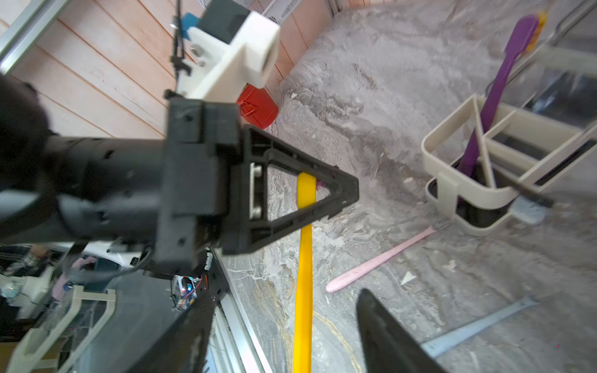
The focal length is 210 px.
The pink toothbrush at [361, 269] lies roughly 9 inches from the fingertips.
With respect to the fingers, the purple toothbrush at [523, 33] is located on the right.
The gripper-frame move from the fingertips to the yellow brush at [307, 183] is 0 inches to the right, 1 inch up and 2 inches forward.
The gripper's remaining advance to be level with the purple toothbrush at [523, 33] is 5 inches.
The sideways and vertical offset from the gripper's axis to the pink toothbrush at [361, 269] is 4 inches to the right and 6 inches down.
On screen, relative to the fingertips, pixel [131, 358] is lower.
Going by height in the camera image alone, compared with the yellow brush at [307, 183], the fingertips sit lower.
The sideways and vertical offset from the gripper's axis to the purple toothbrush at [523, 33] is 7 inches to the right and 4 inches up.
